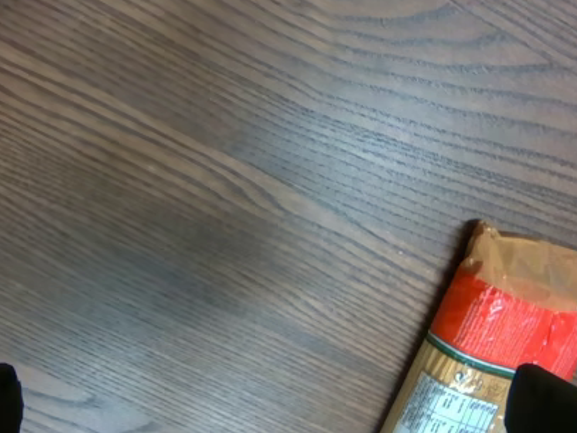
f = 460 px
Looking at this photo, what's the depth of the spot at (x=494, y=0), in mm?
Estimated at 249 mm.

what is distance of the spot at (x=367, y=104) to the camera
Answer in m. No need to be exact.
It's 0.25 m away.

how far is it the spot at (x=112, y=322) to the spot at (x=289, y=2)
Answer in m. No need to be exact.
Approximately 0.20 m.

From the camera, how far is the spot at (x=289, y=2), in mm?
Close to 238 mm.

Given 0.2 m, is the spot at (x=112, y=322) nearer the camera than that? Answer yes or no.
no

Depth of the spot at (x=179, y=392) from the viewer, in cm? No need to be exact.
Approximately 27 cm.

